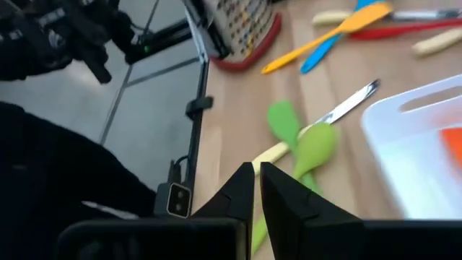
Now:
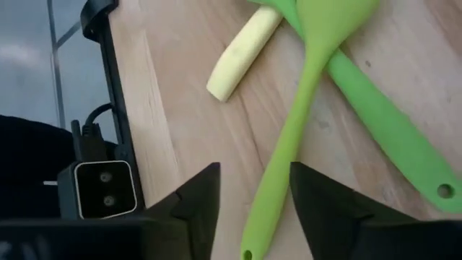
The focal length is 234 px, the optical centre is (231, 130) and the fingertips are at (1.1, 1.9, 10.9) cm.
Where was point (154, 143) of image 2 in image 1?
[206, 186]
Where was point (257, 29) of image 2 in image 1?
[278, 150]
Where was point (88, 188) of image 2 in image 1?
[172, 197]
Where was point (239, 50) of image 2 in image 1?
[267, 157]
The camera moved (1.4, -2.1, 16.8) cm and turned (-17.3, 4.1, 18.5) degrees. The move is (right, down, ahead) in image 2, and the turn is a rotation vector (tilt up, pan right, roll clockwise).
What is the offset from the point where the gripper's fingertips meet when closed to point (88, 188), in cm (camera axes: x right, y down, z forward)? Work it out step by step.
In image 1: (172, 197)
Lens distortion: small
Corrected for the turn = (172, 197) rotated by (17.3, -4.1, -18.5) degrees = (170, 143)
Shift in x = 170 − 88 = 82 px
Pixels from centre = 170 − 231 = -61 px
Depth = (focal length × move right − pixels from centre × move ahead) ÷ shift = (234 × 1.4 − (-61) × 16.8) ÷ 82 = (327.6 − (-1024.8)) ÷ 82 = 1352.4 ÷ 82 = 16.5 cm
Right of the camera ≈ -10.3 cm
Down from the camera ≈ 4.1 cm
From the fingertips = (right, down, depth) − fingertips = (-10.3, 4.1, 16.5) − (1.1, 1.9, 10.9) = (-11.4, 2.2, 5.6) cm
Between the fingers? no
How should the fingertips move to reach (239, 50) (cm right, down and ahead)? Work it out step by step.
In image 1: (267, 157)
Lens distortion: small
Corrected for the turn = (267, 157) rotated by (17.3, -4.1, -18.5) degrees = (246, 77)
Shift in y = 77 − 50 = 27 px
Pixels from centre = 77 − 130 = -53 px
Depth = (focal length × move down − pixels from centre × move ahead) ÷ shift = (234 × (-2.1) − (-53) × 16.8) ÷ 27 = (-491.4 − (-890.4)) ÷ 27 = 399 ÷ 27 = 14.8 cm
Right of the camera = (x − centre x) × depth ÷ focal length = (239 − 231) × 14.8 ÷ 234 = 0.5 cm
Down from the camera = (y − centre y) × depth ÷ focal length = (50 − 130) × 14.8 ÷ 234 = -5.1 cm
From the fingertips = (right, down, depth) − fingertips = (0.5, -5.1, 14.8) − (1.1, 1.9, 10.9) = (-0.6, -7.0, 3.9) cm
Between the fingers? no
